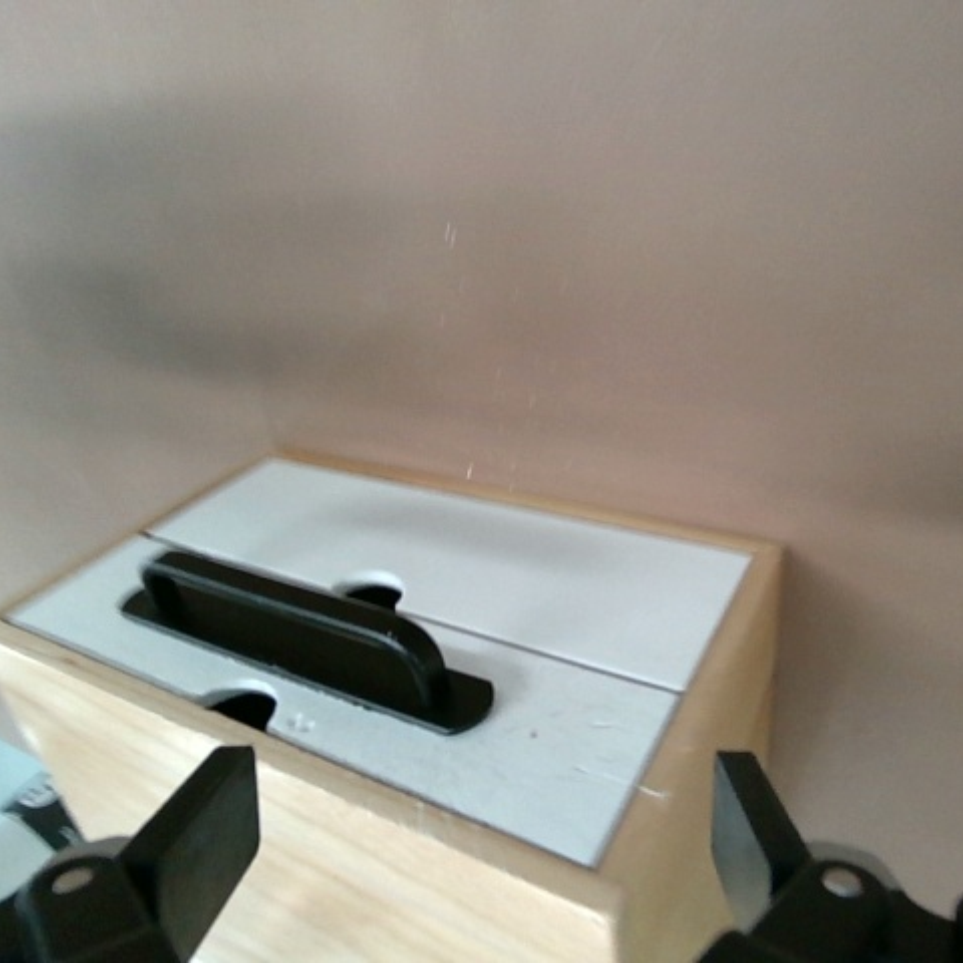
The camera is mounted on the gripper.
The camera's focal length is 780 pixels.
### How far should the hand move laterally to line up with the handle located at (350, 647)?
(1) right by 61 mm
(2) left by 61 mm
2

### In the approach direction, what's the distance between the fingertips and the box located at (542, 833)?
(1) 70 mm
(2) 99 mm
(3) 49 mm
(4) 34 mm
1

### In the photo, does the box located at (542, 833) appear to the left of the hand?
(1) No
(2) Yes
1

### Along the gripper's forward direction, how far do the fingertips have left to the handle located at (350, 647)?
(1) 129 mm
(2) 263 mm
1

### Up or down relative to the camera picture to get the arm pointing at the box located at (542, 833)?
(1) down
(2) up
1

